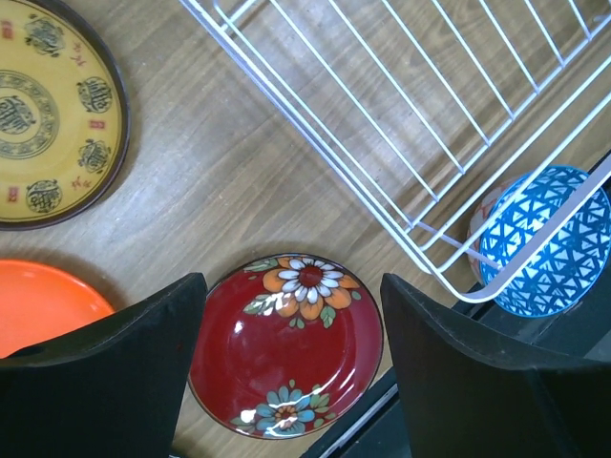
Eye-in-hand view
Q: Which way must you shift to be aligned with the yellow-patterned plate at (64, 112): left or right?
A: Left
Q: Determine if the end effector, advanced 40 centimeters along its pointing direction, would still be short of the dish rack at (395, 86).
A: No
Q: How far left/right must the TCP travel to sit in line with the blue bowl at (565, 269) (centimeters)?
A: Right: 22.3 centimeters
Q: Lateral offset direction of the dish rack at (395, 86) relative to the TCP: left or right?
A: Right
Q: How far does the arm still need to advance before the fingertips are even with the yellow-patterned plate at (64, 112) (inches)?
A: About 5.4 inches
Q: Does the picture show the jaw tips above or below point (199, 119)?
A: Below
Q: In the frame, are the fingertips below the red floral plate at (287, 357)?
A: No
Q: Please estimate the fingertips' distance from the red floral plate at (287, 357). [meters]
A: About 0.181 meters
